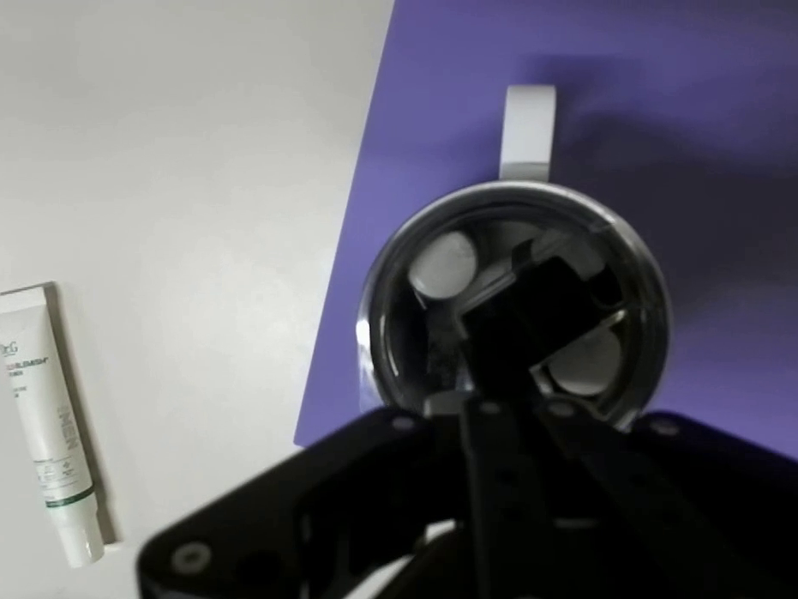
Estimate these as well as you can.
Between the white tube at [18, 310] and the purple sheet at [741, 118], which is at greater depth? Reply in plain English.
Measured from the camera, the farther of the white tube at [18, 310] and the purple sheet is the white tube.
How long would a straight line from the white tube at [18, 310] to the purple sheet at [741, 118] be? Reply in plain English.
distance from the white tube at [18, 310] to the purple sheet at [741, 118] is roughly 33.3 cm
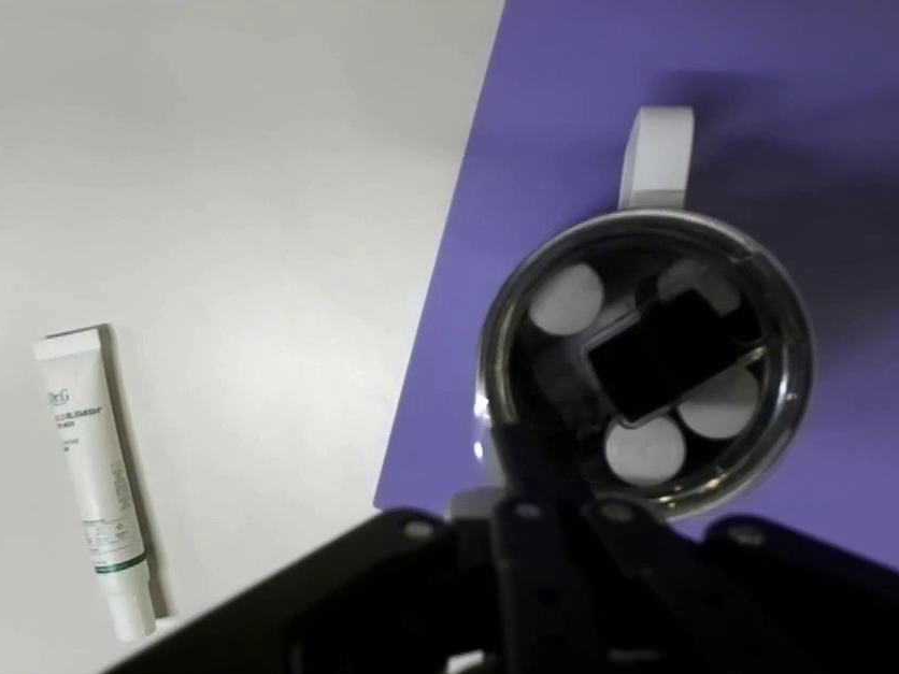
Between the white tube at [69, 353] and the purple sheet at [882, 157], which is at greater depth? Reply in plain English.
Measured from the camera, the farther of the white tube at [69, 353] and the purple sheet is the white tube.
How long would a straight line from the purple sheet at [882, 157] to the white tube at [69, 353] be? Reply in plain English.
distance from the purple sheet at [882, 157] to the white tube at [69, 353] is roughly 32.9 cm
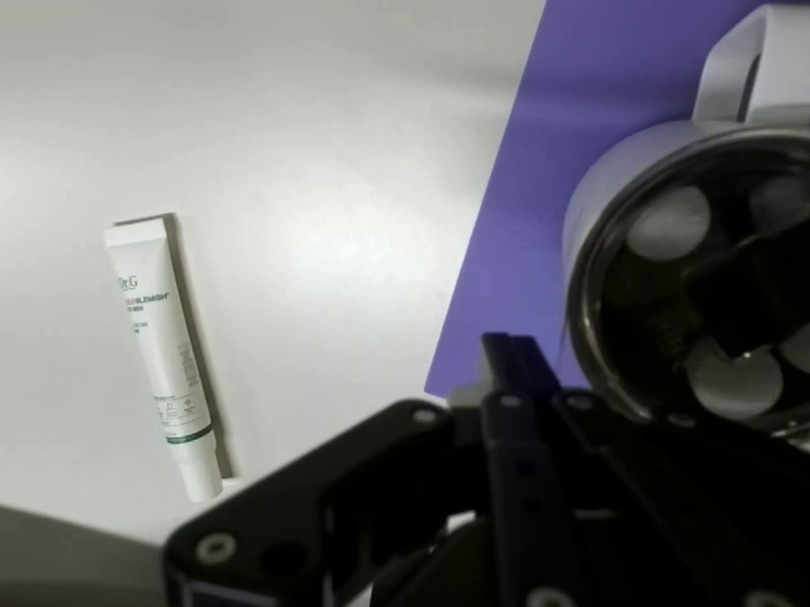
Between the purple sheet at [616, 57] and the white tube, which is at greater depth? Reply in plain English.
Measured from the camera, the farther of the purple sheet and the white tube is the white tube.
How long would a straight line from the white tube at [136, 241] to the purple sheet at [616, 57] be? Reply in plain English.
distance from the white tube at [136, 241] to the purple sheet at [616, 57] is roughly 22.1 cm
